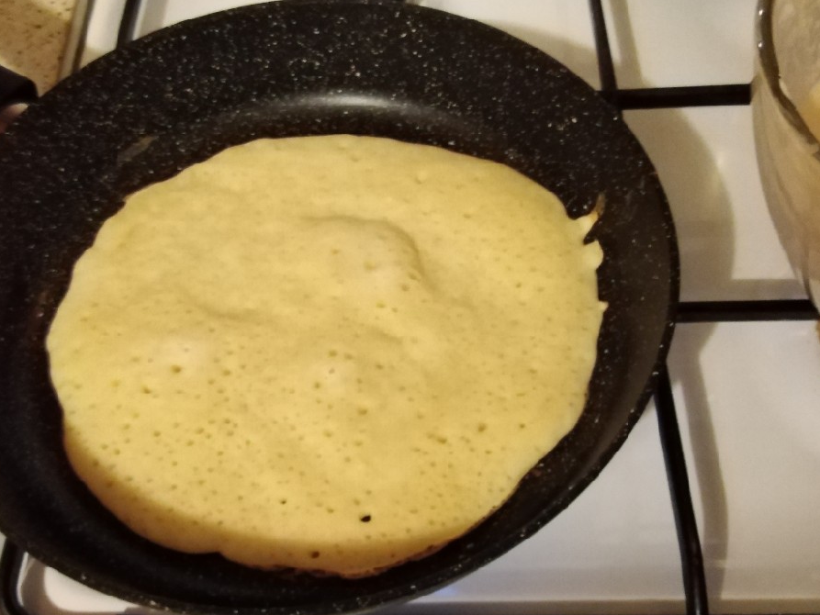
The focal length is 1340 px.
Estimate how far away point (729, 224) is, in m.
0.50
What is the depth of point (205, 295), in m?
0.50
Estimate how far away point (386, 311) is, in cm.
48.6
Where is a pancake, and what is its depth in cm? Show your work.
Position in the image: (325, 349)
Opposite edges: (63, 405), (595, 294)
Span in the image = √((595 − 63)² + (405 − 294)²) = 543 px
Physical span ≈ 19.5 cm
Distance from the camera = focal length × physical span ÷ span in the image = 1340 × 19.5 ÷ 543 = 48.1 cm
